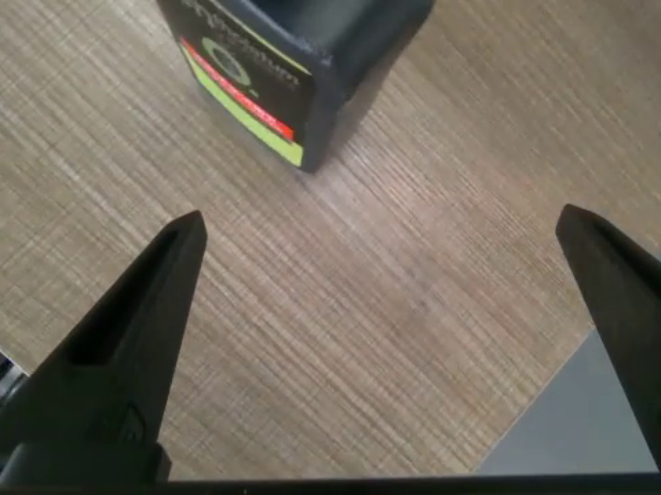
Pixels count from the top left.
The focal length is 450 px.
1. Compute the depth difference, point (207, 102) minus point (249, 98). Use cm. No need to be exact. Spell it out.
Three centimetres
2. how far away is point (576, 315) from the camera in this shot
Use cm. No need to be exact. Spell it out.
Twenty centimetres
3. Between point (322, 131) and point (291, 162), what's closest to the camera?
Point (322, 131)
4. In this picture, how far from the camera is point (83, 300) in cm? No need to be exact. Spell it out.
Seventeen centimetres
